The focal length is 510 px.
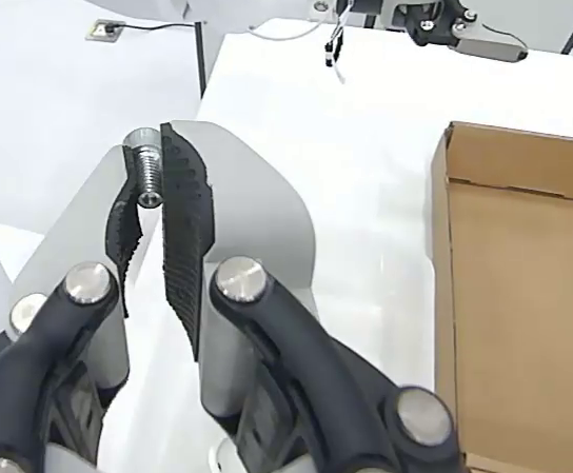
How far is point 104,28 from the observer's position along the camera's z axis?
1.582m

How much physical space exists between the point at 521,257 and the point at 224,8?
0.379 m

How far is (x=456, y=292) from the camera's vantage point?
0.526 meters

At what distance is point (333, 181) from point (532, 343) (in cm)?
23.9

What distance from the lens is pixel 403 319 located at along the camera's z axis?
20.11 inches

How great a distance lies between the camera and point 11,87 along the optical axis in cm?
145.2

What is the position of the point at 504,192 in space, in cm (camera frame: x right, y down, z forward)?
(22.8, -4.8, 58.8)

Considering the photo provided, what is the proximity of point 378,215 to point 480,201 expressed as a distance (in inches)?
4.45

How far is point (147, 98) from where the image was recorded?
56.96 inches

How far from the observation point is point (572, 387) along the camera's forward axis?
1.610ft

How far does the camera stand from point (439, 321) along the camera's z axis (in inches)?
19.62

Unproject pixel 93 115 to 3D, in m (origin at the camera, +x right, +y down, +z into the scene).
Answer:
(-0.585, -0.349, 1.414)

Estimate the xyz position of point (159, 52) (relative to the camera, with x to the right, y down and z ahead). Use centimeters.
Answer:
(-42.2, -58.8, 154.9)

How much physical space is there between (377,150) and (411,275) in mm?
155

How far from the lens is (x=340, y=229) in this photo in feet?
1.806

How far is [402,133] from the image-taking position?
2.041 ft
